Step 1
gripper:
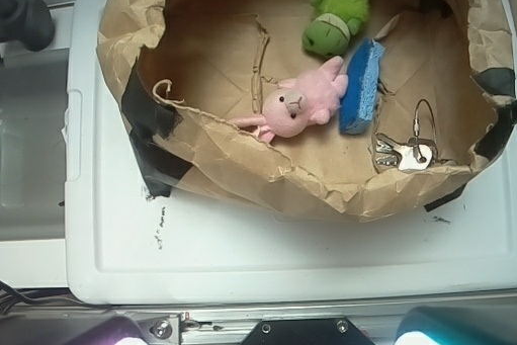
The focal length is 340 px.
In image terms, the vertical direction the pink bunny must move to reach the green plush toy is up.
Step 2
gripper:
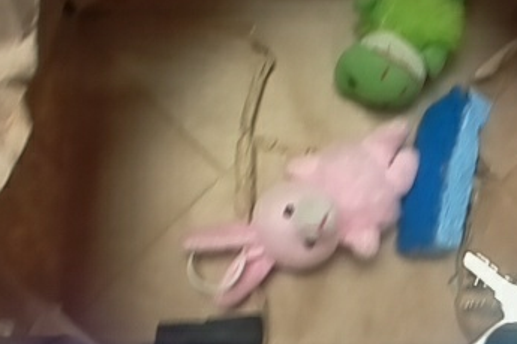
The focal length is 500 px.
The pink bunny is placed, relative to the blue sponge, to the left in this shot.
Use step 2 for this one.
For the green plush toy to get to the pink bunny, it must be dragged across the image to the left.
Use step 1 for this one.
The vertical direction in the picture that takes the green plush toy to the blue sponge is down.
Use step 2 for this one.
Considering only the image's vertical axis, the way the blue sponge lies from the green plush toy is down.
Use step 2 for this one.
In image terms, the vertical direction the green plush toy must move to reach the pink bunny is down.
